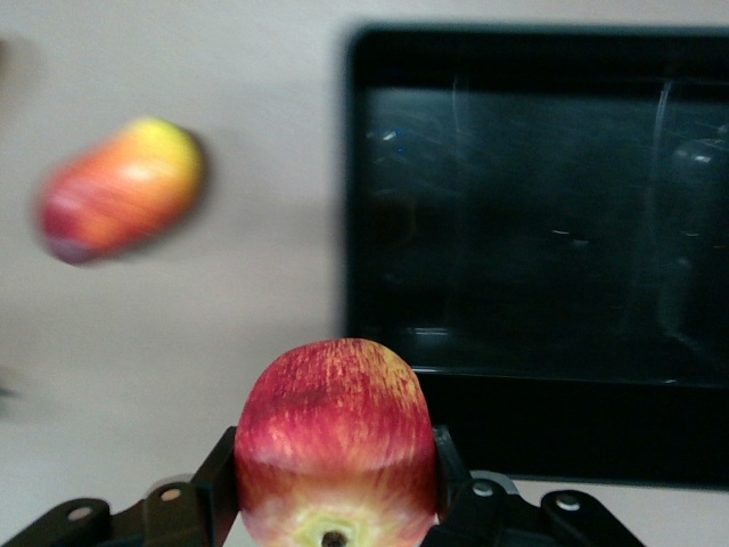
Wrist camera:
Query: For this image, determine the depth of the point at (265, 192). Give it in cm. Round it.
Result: approximately 32 cm
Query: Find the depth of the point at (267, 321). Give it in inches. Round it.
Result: approximately 14 in
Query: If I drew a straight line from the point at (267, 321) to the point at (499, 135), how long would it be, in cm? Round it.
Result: approximately 22 cm
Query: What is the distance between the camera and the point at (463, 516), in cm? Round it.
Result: approximately 10 cm
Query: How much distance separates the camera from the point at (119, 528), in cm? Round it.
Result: approximately 11 cm
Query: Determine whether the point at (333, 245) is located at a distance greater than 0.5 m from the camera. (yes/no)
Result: no
